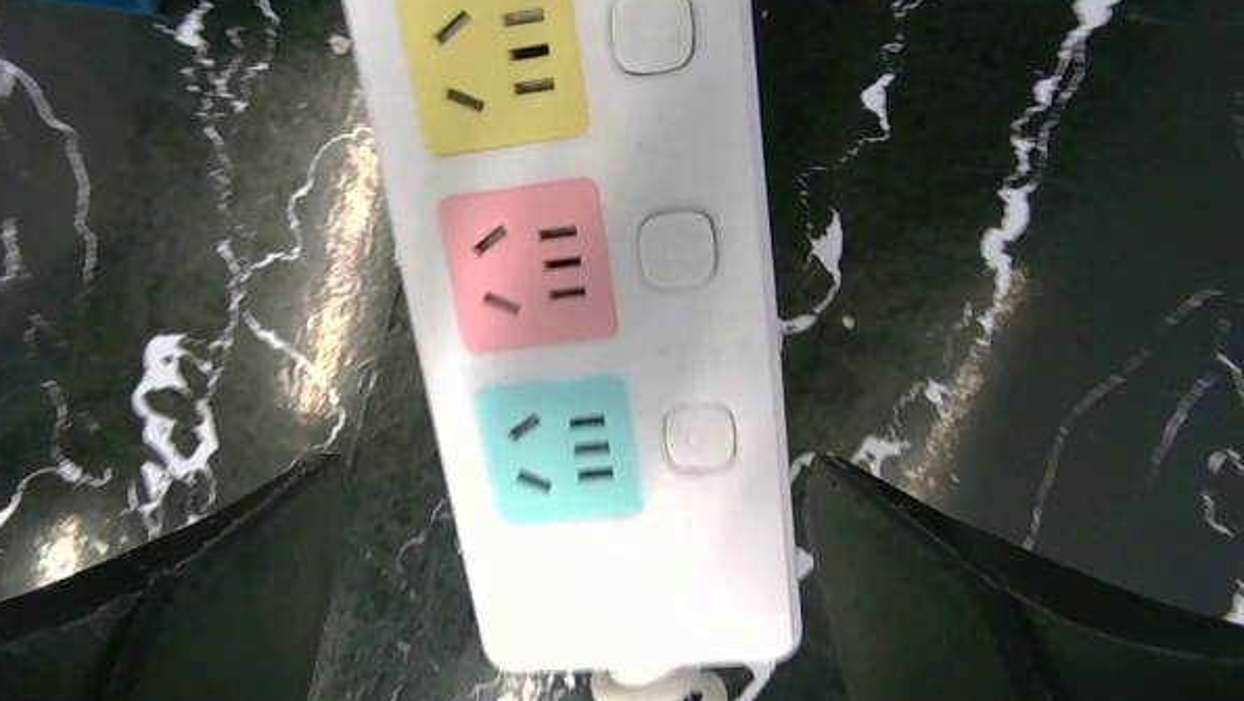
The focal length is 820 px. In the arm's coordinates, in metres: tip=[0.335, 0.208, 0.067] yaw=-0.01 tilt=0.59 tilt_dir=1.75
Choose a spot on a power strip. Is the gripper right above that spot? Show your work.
Power strip: pixel (548, 9)
Going straight down, the gripper lands at: (594, 415)
Offset right in the picture ≈ -0.008 m
Offset up in the picture ≈ 0.082 m
Picture right, in the arm's axes = (cos(yaw), sin(yaw)) = (cos(-0.01), sin(-0.01)) = (1.000, -0.010)
Picture up, in the arm's axes = (-sin(yaw), cos(yaw)) = (0.010, 1.000)
Move = offset right · picture right + offset up · picture up = -0.008 · (1.000, -0.010) + 0.082 · (0.010, 1.000) = (-0.007, 0.082) m
Goal = tip + move = (0.335, 0.208) + (-0.007, 0.082) = (0.328, 0.290) m
Length of the move = √((-0.007)² + 0.082²) = 0.082 m
Lined up (within 0.02 m)? 0.082 ≥ 0.02, so no
